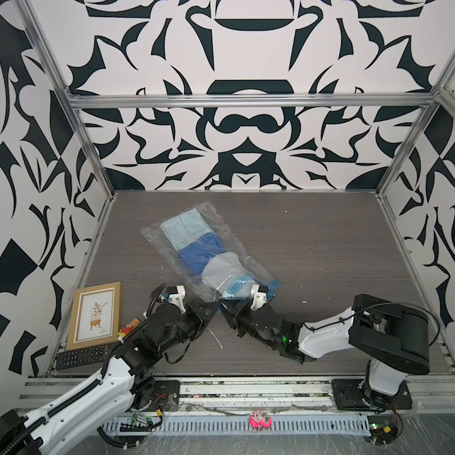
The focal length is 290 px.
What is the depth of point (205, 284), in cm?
93.5
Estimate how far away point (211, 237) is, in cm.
101.7
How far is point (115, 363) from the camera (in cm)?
58.4
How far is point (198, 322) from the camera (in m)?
0.706
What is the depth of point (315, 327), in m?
0.601
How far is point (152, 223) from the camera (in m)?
1.096
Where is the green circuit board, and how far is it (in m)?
(383, 430), 0.717 m
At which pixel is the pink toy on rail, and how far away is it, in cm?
(257, 419), 71.2 cm
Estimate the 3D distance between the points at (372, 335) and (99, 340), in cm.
73.5
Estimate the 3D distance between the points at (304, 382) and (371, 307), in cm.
41.5
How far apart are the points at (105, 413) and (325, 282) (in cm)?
72.1
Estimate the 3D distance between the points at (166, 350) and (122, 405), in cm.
13.4
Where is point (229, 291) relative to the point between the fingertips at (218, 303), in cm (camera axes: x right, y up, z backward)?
3.1, 3.3, -0.8
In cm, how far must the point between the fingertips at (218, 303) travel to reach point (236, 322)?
10.5
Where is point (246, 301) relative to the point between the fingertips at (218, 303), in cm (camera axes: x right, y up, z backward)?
7.7, 2.6, 7.3
